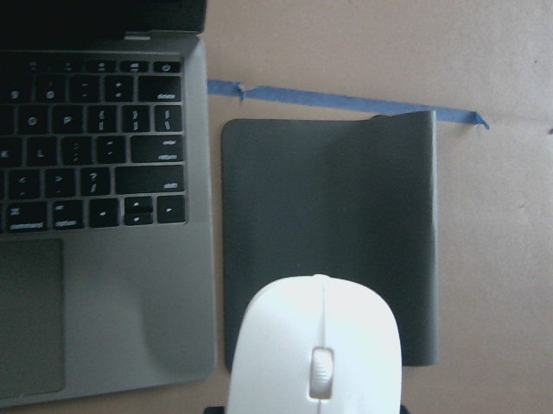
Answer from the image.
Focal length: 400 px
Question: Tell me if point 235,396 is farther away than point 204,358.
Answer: No.

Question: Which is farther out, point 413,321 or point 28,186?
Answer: Farther: point 413,321

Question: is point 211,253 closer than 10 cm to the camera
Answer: No.

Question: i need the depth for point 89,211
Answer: 23.7 cm from the camera.

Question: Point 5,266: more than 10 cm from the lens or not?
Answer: Yes.

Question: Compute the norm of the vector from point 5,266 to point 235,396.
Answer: Estimated: 17.7 cm.

